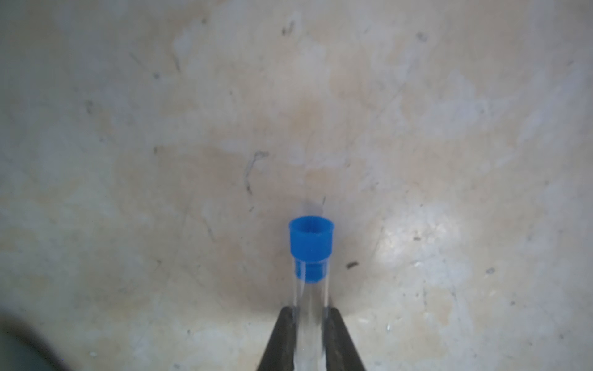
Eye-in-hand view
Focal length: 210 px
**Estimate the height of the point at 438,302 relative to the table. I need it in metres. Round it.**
0.00m

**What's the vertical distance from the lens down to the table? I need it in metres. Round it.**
0.07m

